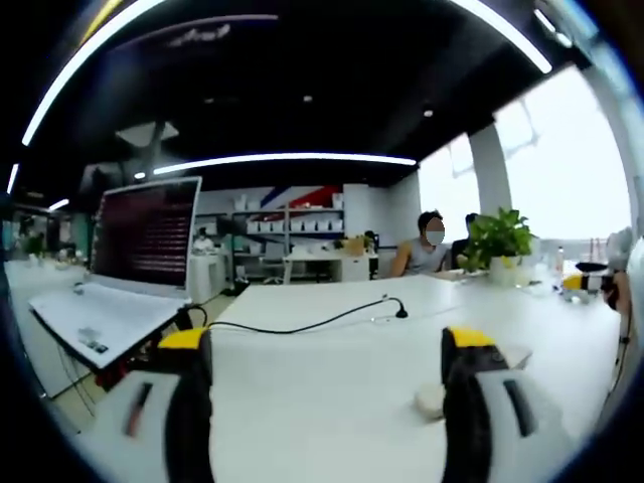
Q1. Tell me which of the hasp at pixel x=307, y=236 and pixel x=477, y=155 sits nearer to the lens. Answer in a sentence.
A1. No hasp in view, so I can't say.

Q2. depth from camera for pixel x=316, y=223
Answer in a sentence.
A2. Relative to the camera, pixel x=316, y=223 sits at a depth of 5.06 m.

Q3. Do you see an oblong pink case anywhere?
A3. Nope.

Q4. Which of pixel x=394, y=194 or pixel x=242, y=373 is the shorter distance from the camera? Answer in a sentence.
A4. Between pixel x=394, y=194 and pixel x=242, y=373, the one closer to the camera is pixel x=242, y=373.

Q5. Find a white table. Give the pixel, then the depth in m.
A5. x=333, y=373, 0.30 m

